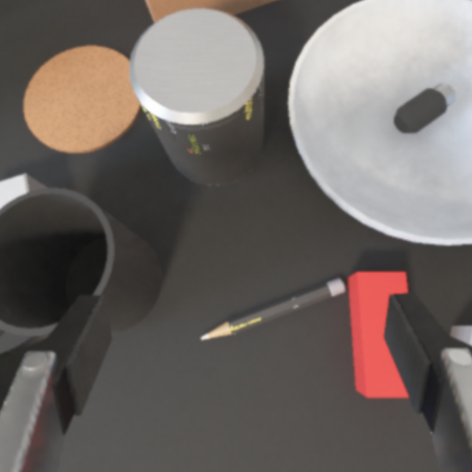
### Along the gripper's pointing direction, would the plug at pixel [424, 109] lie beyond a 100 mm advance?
yes

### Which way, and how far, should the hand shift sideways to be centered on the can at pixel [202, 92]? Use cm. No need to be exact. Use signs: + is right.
-2

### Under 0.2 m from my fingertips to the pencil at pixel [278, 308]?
yes

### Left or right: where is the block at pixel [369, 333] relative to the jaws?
right

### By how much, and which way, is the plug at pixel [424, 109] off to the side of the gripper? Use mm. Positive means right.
128

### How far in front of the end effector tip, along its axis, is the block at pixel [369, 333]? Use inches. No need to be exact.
4

